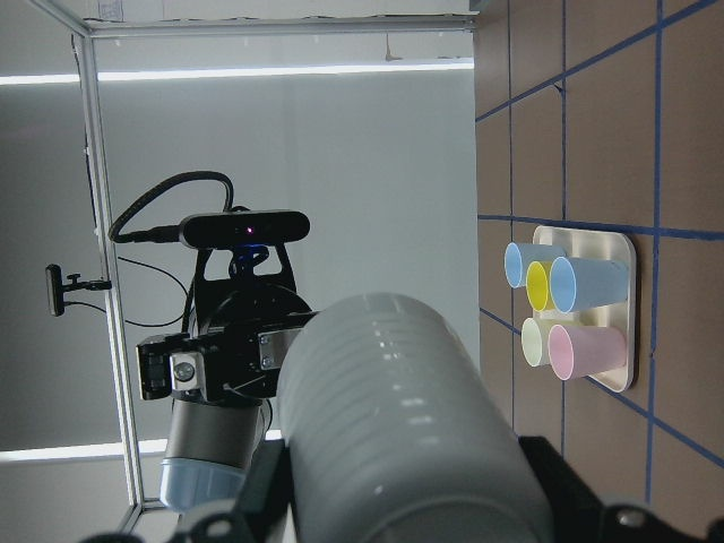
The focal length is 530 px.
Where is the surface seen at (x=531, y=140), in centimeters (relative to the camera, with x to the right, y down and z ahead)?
(31.2, -24.5, 98.6)

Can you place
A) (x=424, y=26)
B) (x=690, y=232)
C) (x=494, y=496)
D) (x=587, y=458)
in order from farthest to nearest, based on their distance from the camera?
(x=424, y=26) → (x=587, y=458) → (x=690, y=232) → (x=494, y=496)

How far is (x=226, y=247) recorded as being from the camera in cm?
34.8

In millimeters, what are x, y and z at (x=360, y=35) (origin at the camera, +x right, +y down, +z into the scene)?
(-11, -608, 1355)

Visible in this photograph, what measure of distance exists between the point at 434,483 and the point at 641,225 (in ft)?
2.173

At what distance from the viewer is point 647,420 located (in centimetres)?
67.9

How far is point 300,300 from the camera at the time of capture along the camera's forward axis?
1.158 ft

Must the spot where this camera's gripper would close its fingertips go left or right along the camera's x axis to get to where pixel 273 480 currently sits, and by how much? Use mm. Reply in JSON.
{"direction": "left", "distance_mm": 34}

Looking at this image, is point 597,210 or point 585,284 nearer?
point 585,284

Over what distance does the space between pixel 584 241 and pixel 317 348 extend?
738 millimetres

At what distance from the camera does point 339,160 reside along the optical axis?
2.059m

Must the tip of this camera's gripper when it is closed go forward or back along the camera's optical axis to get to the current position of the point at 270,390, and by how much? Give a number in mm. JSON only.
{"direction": "forward", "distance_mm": 126}

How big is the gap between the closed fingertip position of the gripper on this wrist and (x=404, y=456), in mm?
52

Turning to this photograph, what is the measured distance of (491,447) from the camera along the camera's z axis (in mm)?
115

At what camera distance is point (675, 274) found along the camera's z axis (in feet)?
1.993

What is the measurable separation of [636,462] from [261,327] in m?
0.641

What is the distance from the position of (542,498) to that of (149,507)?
1.657 metres

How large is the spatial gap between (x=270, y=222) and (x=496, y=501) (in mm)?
281

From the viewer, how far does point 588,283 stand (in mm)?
677

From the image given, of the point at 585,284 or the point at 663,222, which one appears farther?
the point at 585,284

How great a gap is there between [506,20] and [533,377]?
0.722m

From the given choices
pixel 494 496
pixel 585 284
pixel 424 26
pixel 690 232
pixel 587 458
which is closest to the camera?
pixel 494 496

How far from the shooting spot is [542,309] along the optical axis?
2.588 feet

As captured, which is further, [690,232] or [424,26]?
[424,26]

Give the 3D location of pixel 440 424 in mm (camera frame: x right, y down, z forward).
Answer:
(17, 34, 117)

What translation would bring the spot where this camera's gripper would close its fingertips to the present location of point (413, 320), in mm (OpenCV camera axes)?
(3, -42, 4)

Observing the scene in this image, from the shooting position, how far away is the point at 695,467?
1.953ft
